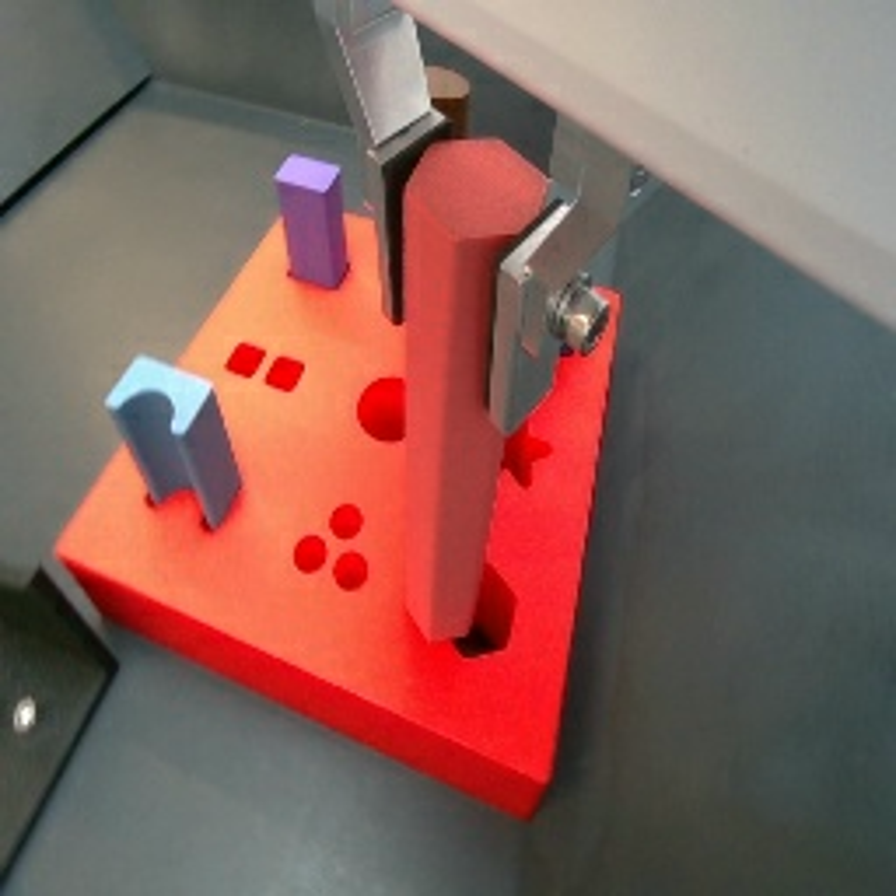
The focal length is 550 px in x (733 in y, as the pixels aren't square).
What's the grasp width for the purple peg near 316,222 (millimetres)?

It's about 33 mm across.

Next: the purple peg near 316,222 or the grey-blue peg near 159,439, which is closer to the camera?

The nearer one is the grey-blue peg.

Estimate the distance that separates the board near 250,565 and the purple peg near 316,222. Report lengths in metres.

I'd say 0.153 m.

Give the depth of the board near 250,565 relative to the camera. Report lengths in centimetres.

Estimated at 24.4 cm.

